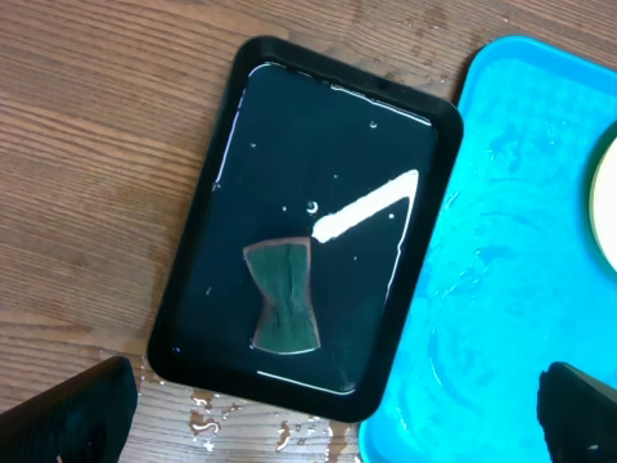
- true distance the point at column 76, row 230 to the point at column 521, row 283: 387 millimeters
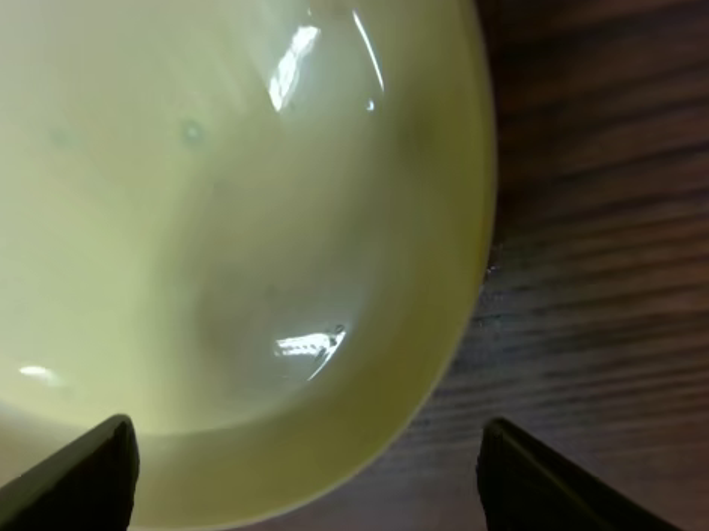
- true distance the point at column 413, row 270 to the point at column 384, row 26: 50 millimeters
